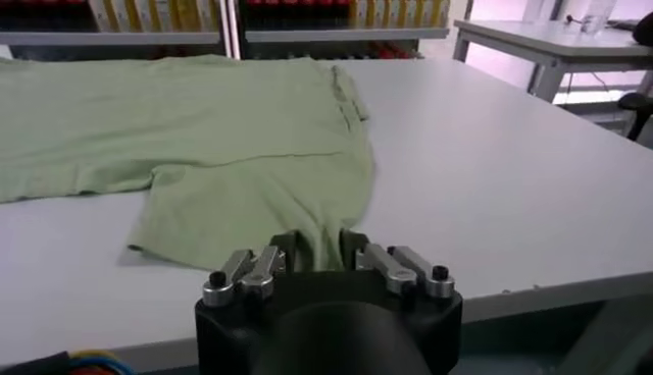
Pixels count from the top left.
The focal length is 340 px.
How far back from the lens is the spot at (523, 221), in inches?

12.0 in, roughly.

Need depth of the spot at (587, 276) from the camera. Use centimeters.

Its depth is about 25.7 cm.

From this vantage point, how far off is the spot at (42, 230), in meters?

Its depth is about 0.265 m.

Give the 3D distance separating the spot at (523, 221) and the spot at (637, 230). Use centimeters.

I'd say 10.0 cm.

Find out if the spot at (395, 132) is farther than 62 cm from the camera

Nope.

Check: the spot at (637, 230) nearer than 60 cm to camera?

Yep.

